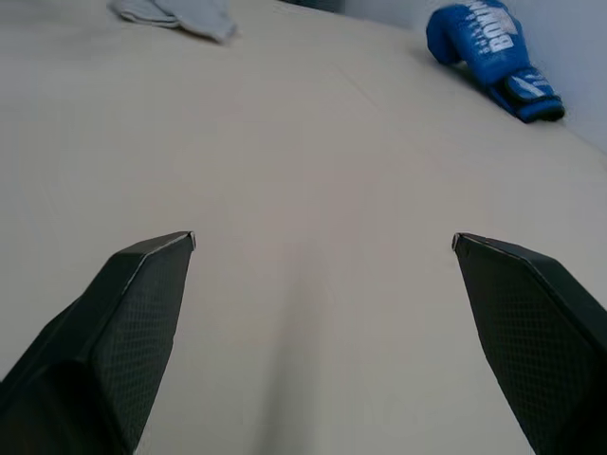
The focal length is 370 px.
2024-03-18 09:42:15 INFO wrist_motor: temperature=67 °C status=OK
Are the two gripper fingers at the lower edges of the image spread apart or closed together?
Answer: The two gripper fingers are spread apart.
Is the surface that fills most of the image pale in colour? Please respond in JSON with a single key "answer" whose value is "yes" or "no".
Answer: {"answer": "yes"}
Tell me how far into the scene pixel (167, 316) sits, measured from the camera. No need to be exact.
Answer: 8 cm
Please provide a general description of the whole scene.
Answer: The image shows a largely empty, pale surface viewed from between two dark gripper fingers. A blue boxing glove with white lettering lies in the upper right, and a grey piece of cloth lies near the top left.
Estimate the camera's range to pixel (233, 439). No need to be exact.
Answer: 13 cm
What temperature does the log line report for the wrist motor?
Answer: The log line reports a wrist motor temperature of 67 °C.
